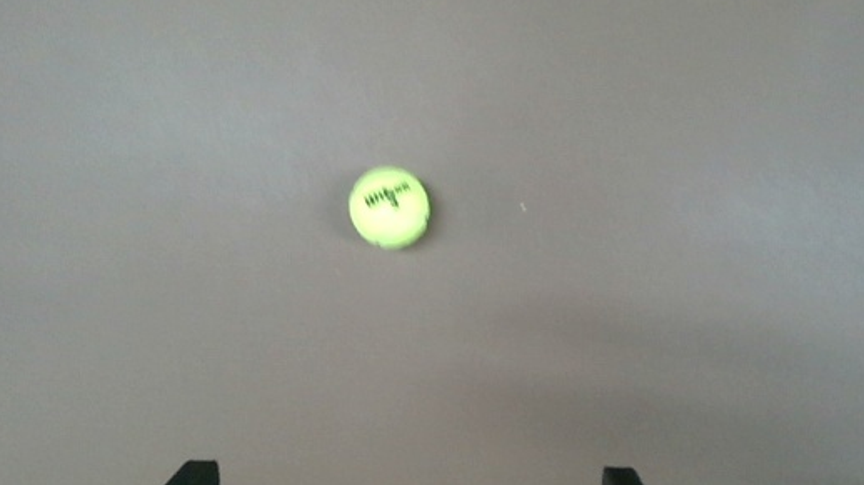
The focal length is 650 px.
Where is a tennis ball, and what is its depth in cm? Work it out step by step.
Location: (389, 200)
Endpoints: (360, 178), (419, 237)
Apparent size = √((419 − 360)² + (237 − 178)²) = 83 px
Real size ≈ 7.2 cm
Distance from the camera = focal length × real size ÷ apparent size = 650 × 7.2 ÷ 83 = 56.4 cm
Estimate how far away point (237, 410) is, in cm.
61.4
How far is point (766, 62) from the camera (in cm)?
60.1
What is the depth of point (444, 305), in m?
0.611
